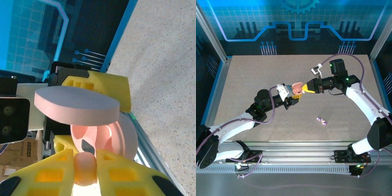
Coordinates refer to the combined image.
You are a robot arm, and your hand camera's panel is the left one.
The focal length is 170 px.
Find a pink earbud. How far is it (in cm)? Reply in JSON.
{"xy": [84, 168], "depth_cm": 8.3}
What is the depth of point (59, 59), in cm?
74.7
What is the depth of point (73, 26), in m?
0.679
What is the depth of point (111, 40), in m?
0.742
